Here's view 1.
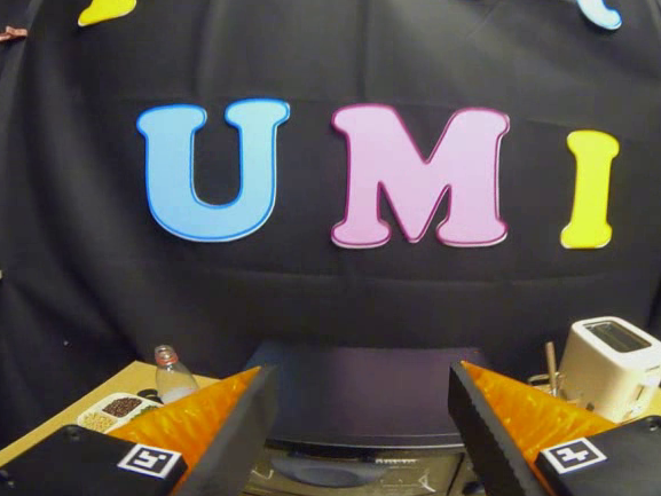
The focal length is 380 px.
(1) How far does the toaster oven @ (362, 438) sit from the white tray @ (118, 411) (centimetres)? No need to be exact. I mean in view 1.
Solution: Estimated: 50 cm.
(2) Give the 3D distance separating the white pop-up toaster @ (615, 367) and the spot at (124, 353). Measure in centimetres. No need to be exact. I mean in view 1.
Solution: Approximately 104 cm.
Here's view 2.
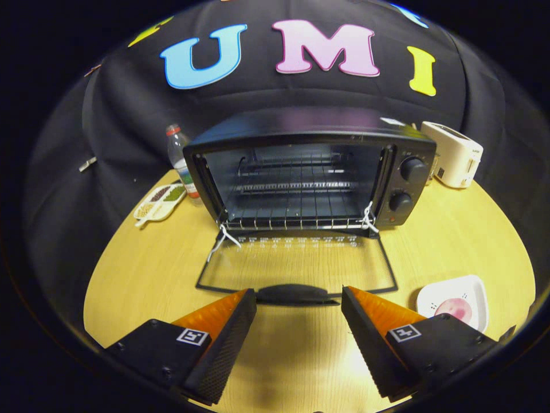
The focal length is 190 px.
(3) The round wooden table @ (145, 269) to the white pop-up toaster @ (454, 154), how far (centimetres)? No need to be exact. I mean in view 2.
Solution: Around 81 cm, point to point.
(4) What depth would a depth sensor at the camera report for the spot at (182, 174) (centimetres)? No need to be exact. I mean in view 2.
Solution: Somewhere near 35 cm.
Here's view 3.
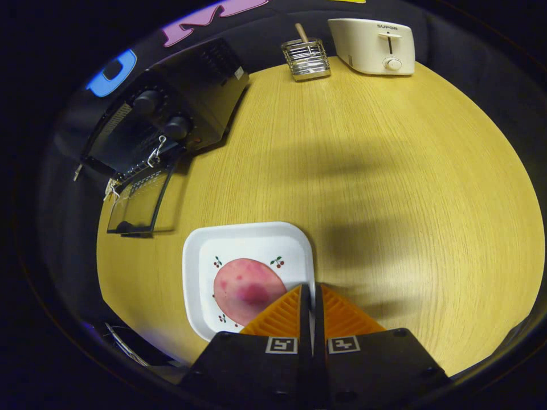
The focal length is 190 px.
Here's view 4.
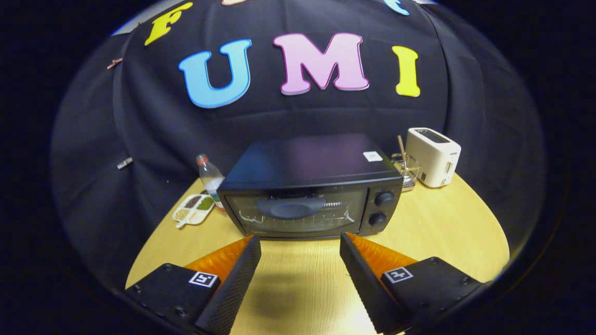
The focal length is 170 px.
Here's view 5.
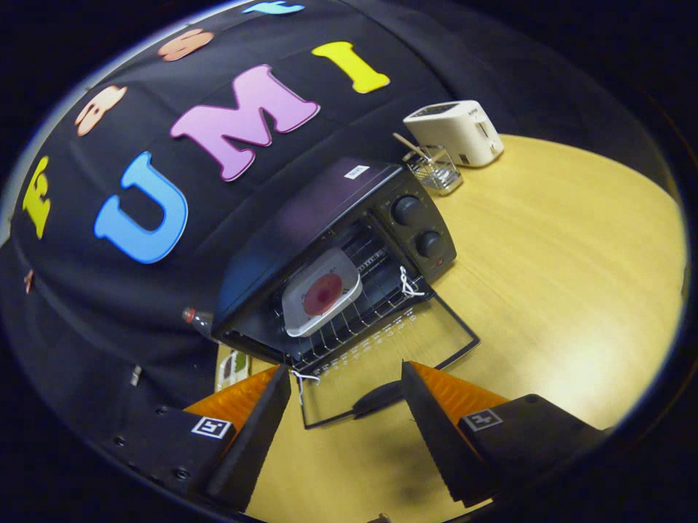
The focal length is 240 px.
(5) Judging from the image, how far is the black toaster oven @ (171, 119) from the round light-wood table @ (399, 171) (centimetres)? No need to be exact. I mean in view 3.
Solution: Close to 27 cm.
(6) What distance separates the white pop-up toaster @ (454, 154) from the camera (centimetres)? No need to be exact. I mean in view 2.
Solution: The white pop-up toaster @ (454, 154) sits about 30 cm away.
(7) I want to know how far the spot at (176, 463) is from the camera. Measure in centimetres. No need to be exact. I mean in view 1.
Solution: Looks like 7 cm.
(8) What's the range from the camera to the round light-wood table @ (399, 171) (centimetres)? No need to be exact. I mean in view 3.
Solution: About 15 cm.
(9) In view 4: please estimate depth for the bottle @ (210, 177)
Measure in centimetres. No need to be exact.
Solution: Approximately 41 cm.
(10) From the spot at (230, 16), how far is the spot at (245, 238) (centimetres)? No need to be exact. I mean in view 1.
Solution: About 59 cm apart.
